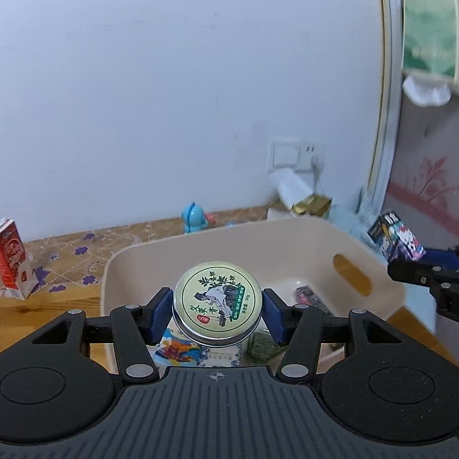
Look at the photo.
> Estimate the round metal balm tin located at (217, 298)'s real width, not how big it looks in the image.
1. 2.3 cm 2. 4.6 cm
2
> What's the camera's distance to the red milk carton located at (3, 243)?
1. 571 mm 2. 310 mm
2
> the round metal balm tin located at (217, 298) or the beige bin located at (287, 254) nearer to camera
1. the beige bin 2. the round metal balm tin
2
